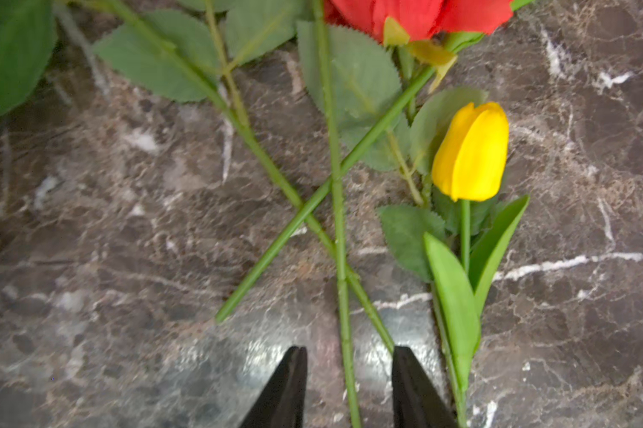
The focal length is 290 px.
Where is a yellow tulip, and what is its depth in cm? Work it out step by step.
Position in the image: (470, 158)
Endpoints: (440, 145), (506, 157)
Size in pixels = √((506 - 440)² + (157 - 145)²) = 67 px
Actual size ≈ 3.2 cm
Depth = focal length × actual size / size in pixels = 290 × 3.2 / 67 = 13.9 cm
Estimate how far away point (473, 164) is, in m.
0.14
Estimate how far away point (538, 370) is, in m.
0.21
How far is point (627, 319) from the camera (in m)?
0.22
